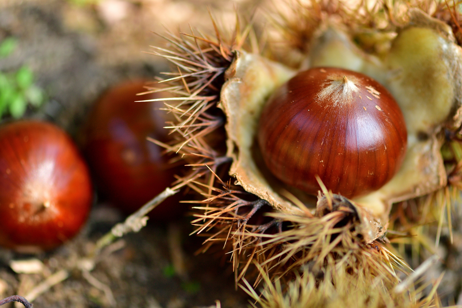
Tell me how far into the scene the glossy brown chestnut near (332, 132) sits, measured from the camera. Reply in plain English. 3.5 inches from the camera.
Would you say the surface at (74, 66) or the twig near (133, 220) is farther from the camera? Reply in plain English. the surface at (74, 66)
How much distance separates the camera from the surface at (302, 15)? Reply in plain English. The camera is 4.5 inches from the surface at (302, 15).
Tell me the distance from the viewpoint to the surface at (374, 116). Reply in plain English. The camera is 3.5 inches from the surface at (374, 116).
